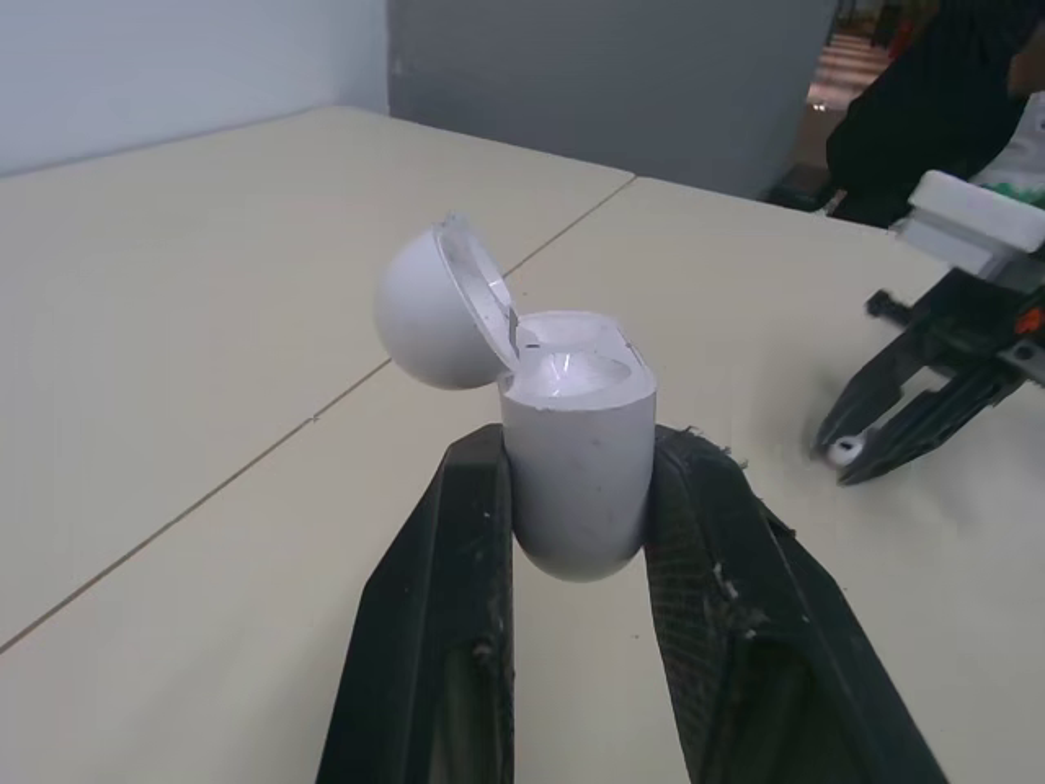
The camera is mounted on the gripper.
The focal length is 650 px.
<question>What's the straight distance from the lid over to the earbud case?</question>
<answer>1.0 inches</answer>
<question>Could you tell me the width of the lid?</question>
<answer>0.7 inches</answer>
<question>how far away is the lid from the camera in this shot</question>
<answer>3.1 inches</answer>
